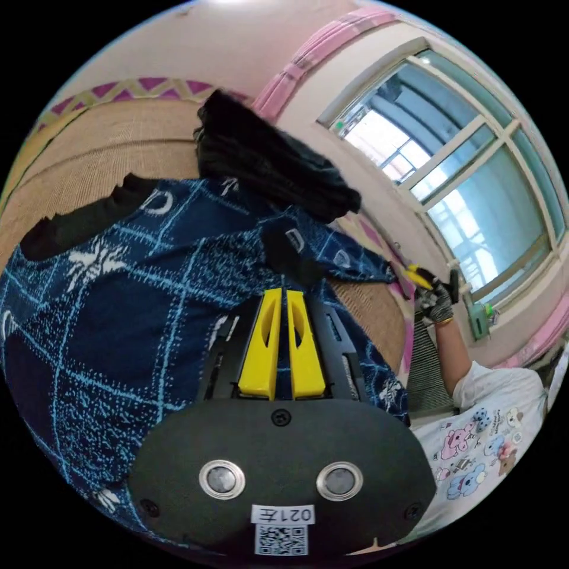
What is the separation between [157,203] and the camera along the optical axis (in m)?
0.15

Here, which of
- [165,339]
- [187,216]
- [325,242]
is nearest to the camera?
[165,339]

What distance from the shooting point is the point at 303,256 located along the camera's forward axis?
0.28m

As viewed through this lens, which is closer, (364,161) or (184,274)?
(184,274)

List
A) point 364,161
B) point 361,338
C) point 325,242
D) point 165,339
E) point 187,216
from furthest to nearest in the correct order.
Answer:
point 364,161 > point 325,242 > point 361,338 > point 187,216 > point 165,339

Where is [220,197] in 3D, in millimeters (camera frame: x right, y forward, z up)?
(-101, 219, 141)

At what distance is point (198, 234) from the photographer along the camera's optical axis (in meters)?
0.17

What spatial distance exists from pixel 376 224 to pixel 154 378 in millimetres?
1191

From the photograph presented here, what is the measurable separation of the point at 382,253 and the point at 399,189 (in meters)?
0.59

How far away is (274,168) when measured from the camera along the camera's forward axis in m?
0.25

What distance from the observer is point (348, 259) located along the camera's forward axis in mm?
386

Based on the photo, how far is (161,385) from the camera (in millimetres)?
91

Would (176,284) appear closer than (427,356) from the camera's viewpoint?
Yes

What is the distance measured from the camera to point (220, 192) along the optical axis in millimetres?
220

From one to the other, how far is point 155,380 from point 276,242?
22.8 centimetres

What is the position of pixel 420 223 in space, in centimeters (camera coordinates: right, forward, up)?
(87.2, 83.4, 43.3)

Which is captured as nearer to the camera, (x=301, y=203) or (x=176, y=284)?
(x=176, y=284)

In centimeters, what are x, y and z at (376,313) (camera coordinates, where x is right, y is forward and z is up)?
(19.6, 33.6, -5.3)

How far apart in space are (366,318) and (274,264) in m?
0.21

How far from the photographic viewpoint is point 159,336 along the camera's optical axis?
0.352 feet

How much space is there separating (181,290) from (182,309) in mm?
20

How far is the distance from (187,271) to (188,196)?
4.75 inches

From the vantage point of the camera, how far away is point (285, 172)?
26.2 cm
